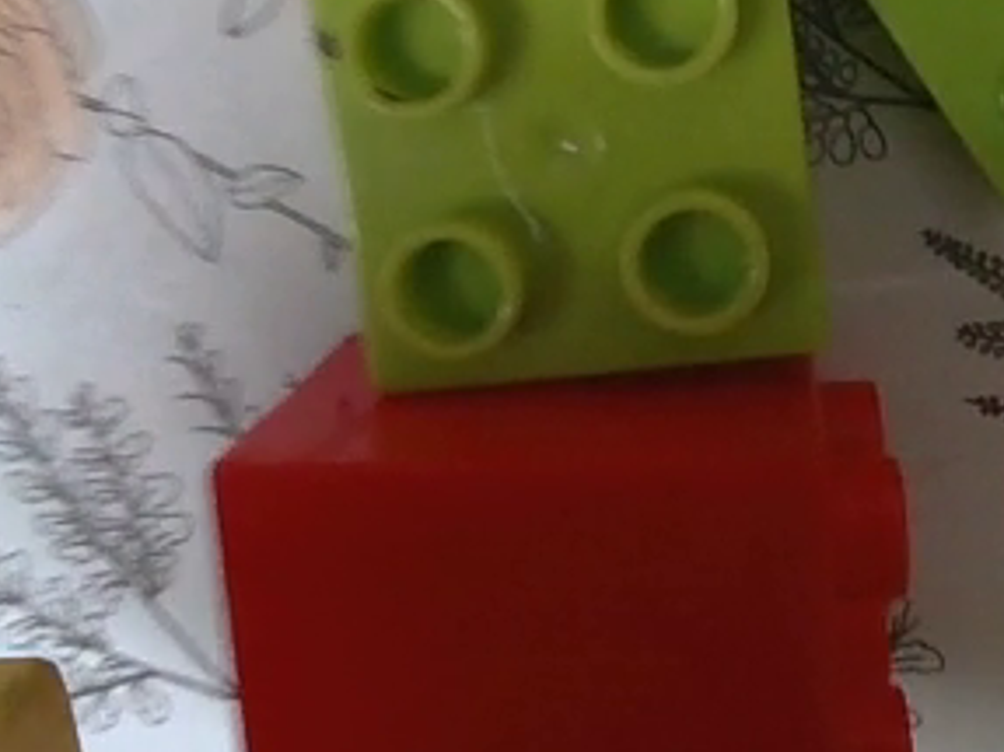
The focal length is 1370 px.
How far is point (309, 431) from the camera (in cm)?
8.9
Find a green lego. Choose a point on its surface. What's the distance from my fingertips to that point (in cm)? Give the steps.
Where the fingertips would meet: pixel (552, 715), depth ≈ 9.3 cm
Green lego: pixel (561, 82), depth ≈ 8.9 cm
Ahead = object depth - fingertip depth = 8.9 - 9.3 = -0.4 cm
Right of the fingertips ≈ 0.1 cm
Down from the fingertips ≈ -4.3 cm
Total distance = √(ahead² + right² + down²) = √((-0.4)² + 0.1² + (-4.3)²) = 4.3 cm
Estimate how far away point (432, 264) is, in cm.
9.3
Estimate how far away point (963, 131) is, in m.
0.10
